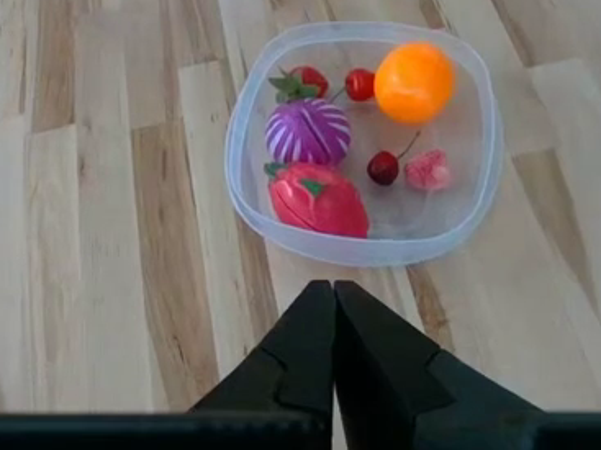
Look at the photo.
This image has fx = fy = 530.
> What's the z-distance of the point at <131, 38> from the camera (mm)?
It's about 449 mm away.
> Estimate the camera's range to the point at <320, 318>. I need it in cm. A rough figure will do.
It's 9 cm away.
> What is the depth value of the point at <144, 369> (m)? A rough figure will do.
I'd say 0.34 m.
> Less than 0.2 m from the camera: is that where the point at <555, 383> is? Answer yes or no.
no
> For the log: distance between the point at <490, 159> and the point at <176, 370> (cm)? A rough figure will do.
I get 25 cm.
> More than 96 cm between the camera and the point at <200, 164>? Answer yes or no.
no
